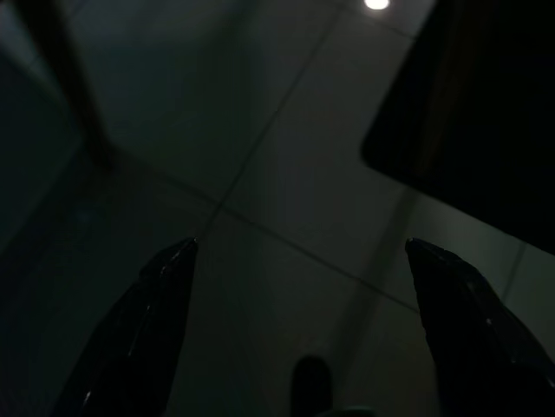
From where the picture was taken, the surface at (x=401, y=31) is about 88.8 centimetres away.
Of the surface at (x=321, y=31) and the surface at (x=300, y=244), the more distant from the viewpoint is the surface at (x=321, y=31).
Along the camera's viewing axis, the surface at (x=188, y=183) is 79.1 centimetres out.
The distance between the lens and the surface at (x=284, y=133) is 81.8 centimetres.
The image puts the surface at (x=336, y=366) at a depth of 66.8 centimetres.
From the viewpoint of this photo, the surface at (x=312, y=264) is 72.6 centimetres away.
